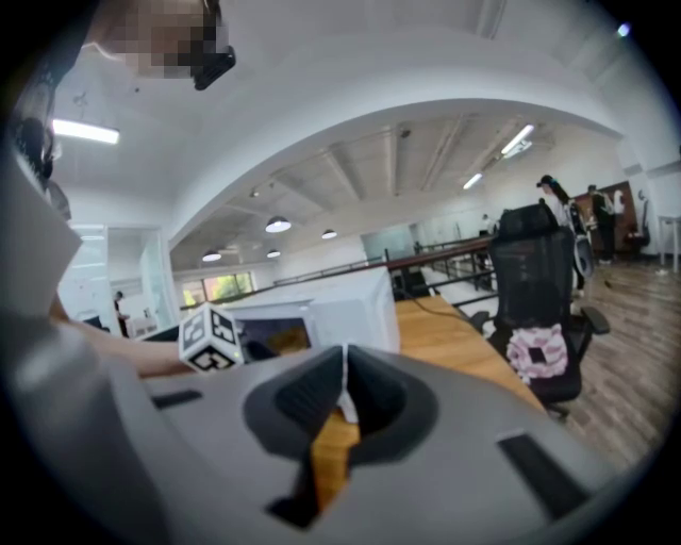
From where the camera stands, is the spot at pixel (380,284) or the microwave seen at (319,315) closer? the microwave seen at (319,315)
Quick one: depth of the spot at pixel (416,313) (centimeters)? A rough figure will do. 68 cm
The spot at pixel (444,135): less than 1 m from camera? nope
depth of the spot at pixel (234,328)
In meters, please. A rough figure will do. 0.23 m
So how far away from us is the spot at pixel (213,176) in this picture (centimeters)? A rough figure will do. 150 cm
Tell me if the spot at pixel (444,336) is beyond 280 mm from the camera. yep
